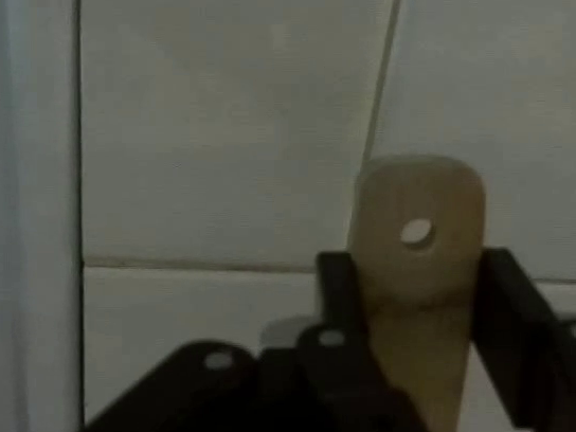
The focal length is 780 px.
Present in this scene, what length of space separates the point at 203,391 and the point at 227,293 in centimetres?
13.6

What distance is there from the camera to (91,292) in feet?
0.792

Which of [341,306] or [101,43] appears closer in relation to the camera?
[341,306]

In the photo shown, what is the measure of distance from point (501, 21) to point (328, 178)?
6.5 cm

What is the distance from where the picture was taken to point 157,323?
0.250 metres

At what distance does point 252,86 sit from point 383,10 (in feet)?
0.133

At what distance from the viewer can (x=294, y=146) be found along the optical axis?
224 millimetres

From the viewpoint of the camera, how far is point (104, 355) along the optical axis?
10.00 inches

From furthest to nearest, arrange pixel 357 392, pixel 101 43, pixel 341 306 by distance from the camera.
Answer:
pixel 101 43 → pixel 341 306 → pixel 357 392

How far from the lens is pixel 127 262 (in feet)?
0.778

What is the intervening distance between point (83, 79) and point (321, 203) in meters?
0.078

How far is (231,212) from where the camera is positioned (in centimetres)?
23.3

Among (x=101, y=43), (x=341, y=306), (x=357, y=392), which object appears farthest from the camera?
(x=101, y=43)

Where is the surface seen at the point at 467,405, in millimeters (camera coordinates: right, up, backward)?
(65, -68, -283)

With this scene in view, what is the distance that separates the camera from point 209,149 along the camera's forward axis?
0.726 feet

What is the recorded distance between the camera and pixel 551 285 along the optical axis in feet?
0.855

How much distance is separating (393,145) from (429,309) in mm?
74

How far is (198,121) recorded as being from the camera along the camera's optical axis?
0.710 ft

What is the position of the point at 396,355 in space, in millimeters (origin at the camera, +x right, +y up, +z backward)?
(24, -30, -170)

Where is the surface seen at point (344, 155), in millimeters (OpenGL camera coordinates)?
(16, 18, -227)

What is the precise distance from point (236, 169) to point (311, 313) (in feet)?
0.193

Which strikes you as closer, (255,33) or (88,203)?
(255,33)

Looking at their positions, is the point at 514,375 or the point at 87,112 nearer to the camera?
the point at 514,375
